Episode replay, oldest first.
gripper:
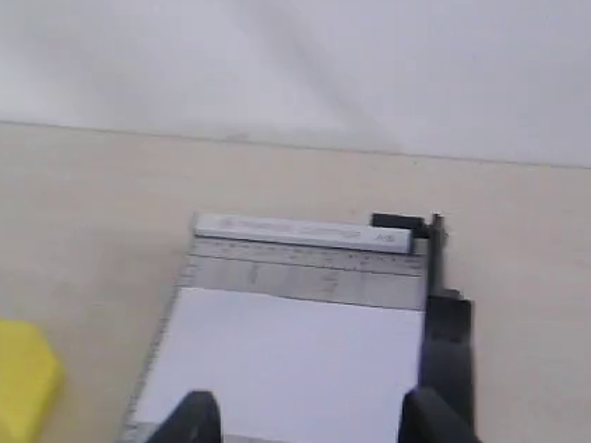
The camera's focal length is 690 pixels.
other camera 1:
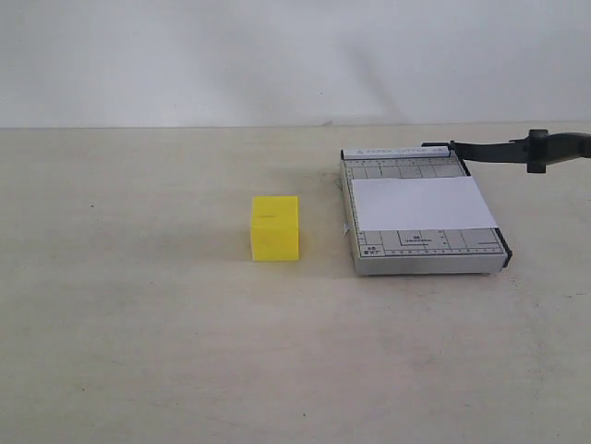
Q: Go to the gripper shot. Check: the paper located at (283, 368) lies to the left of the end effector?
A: Yes.
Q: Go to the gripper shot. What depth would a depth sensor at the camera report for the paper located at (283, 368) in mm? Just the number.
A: 437
